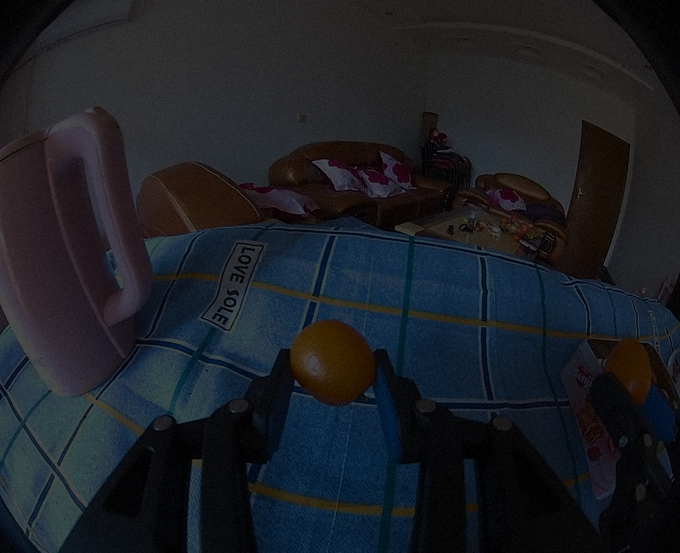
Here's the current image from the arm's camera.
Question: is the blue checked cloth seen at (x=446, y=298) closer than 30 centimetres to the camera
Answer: Yep

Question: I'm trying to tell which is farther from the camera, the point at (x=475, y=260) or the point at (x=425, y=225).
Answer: point at (x=425, y=225)

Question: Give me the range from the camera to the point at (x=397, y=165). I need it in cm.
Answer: 266.7

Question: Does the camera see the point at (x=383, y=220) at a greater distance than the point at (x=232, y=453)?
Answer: Yep

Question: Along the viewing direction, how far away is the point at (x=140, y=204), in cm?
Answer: 116.7

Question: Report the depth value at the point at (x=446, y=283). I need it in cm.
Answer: 22.5

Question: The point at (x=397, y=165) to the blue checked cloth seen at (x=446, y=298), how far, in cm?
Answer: 291.0

